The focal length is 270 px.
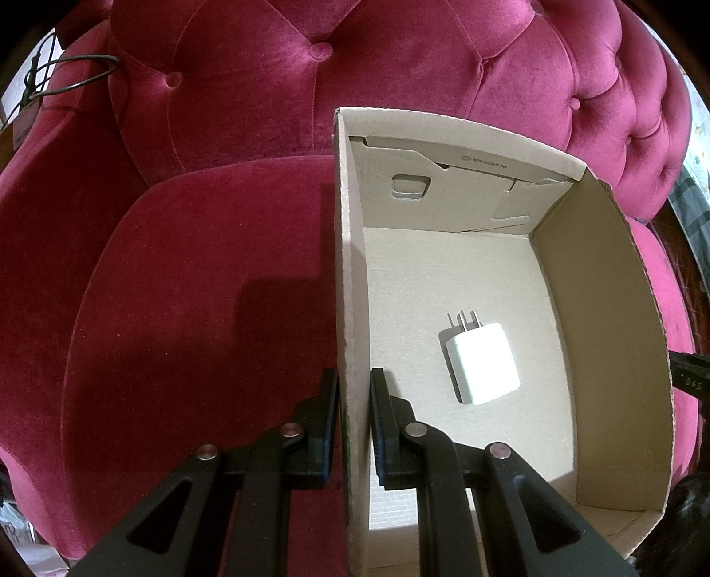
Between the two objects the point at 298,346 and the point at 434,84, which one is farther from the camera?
the point at 434,84

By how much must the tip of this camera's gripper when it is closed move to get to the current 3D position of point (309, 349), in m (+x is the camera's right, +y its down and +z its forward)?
(-0.028, -0.003, 0.064)

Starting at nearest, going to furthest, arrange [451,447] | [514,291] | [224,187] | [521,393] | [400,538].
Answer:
1. [451,447]
2. [400,538]
3. [521,393]
4. [514,291]
5. [224,187]

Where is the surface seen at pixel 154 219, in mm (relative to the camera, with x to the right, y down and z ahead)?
(-232, -103, 256)

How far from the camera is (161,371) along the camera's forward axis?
18.0 cm

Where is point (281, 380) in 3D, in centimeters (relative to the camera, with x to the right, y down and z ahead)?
(-4.7, 5.3, 18.4)

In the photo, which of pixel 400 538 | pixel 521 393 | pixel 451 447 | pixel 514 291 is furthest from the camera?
pixel 514 291

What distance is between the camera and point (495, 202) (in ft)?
0.667

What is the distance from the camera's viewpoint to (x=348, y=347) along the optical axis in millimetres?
85

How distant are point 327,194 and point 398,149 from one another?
12.1 cm

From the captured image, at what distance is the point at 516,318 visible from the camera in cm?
21.0

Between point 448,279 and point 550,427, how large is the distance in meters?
0.162

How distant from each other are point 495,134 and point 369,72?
0.173 metres

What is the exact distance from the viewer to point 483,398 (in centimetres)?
15.8

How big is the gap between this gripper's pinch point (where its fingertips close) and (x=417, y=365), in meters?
0.081

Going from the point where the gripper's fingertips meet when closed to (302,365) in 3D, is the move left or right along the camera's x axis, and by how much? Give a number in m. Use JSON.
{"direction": "left", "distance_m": 0.032}

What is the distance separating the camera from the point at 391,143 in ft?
0.519

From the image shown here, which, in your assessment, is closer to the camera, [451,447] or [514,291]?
[451,447]

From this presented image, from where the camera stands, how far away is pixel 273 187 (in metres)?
0.275

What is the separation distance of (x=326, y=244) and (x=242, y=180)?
0.148 metres

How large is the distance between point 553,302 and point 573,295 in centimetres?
2.9

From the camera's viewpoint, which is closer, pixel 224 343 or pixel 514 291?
pixel 224 343

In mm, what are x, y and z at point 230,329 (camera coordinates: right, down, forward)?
(-92, 19, 200)

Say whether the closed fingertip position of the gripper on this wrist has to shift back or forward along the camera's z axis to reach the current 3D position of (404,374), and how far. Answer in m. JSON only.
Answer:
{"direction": "forward", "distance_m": 0.059}

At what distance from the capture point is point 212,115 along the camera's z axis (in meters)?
0.244

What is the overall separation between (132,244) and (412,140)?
0.308 meters

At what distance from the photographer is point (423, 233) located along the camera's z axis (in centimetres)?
24.0
